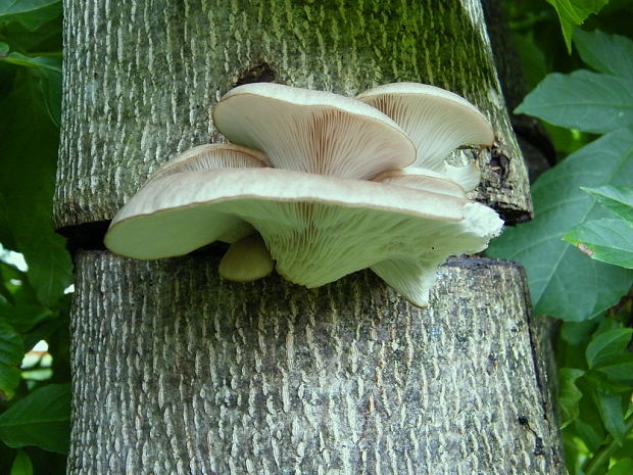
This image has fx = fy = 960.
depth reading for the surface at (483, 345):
40.4 cm
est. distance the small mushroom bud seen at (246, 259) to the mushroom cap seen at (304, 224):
3.4 cm
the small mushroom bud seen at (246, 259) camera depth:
37.0 cm
